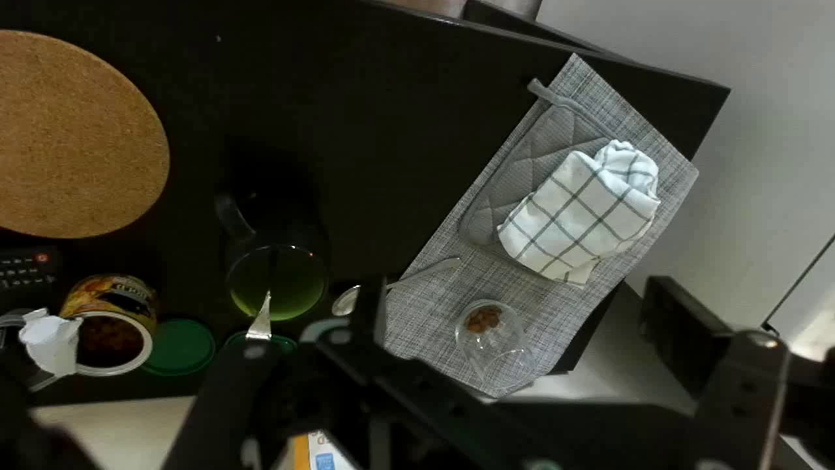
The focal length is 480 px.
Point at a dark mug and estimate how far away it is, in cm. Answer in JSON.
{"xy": [276, 249], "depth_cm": 41.2}
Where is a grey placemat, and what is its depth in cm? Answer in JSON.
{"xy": [552, 304], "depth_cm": 71.7}
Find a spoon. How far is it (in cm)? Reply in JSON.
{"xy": [343, 299], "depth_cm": 58.9}
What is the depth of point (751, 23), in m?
0.611
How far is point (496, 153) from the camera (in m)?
0.540
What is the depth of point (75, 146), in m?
0.411
